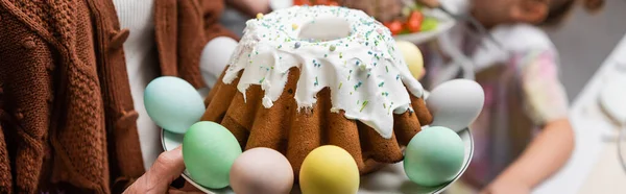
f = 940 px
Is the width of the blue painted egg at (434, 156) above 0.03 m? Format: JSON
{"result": true}
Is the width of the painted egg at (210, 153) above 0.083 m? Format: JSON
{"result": false}
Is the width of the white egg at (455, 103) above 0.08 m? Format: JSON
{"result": false}
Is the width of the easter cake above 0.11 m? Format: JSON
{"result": true}
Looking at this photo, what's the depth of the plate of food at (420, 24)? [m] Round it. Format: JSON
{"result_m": 1.24}
